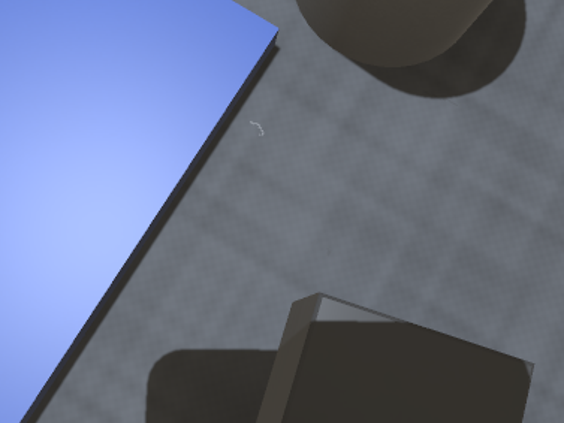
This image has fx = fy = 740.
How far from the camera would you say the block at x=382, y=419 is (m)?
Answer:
0.102 metres
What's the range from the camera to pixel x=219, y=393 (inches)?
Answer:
5.1 inches
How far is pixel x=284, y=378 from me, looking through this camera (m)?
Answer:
0.111 metres
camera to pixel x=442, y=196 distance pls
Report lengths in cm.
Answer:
14.1 centimetres
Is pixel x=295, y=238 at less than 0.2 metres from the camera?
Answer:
yes
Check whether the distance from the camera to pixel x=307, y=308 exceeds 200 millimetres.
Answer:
no
